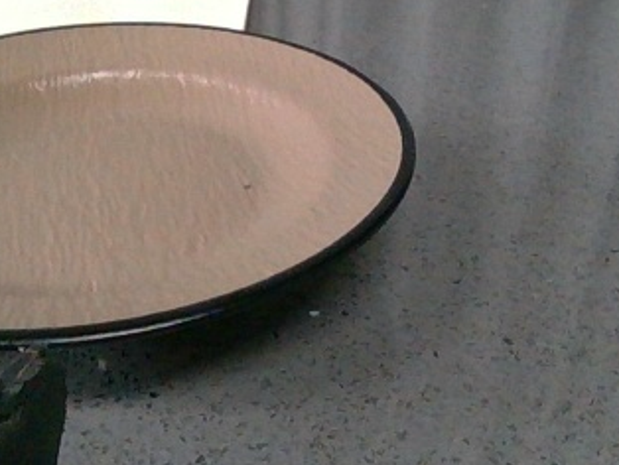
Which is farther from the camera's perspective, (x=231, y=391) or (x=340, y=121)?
(x=340, y=121)

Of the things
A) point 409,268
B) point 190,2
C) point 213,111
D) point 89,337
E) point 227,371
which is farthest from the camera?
point 190,2

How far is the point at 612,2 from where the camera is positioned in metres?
0.602

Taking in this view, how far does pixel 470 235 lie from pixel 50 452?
0.244 meters

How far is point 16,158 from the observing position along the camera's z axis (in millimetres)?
315

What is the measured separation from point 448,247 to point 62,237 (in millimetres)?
147

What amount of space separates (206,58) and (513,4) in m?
0.328

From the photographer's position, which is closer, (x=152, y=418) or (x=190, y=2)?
(x=152, y=418)

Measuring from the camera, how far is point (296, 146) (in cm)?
31.0

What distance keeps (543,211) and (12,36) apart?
0.813ft

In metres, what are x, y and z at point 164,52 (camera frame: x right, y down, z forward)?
(-0.067, -0.083, 0.359)

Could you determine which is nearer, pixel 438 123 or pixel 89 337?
pixel 89 337

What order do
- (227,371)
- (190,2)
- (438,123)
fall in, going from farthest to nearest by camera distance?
(190,2) > (438,123) > (227,371)

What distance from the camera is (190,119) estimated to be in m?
0.341

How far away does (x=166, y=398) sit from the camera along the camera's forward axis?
0.782 feet

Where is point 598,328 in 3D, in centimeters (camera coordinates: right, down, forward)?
(9.9, 3.3, 27.2)

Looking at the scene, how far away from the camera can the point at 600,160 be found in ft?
1.245

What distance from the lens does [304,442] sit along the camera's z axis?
8.87 inches

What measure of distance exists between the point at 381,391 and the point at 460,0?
1.426 ft

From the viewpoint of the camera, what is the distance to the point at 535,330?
0.270 metres

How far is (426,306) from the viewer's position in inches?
10.98

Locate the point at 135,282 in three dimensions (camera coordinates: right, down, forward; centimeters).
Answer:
(-5.8, 1.6, 26.1)

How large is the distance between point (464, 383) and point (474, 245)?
0.080m
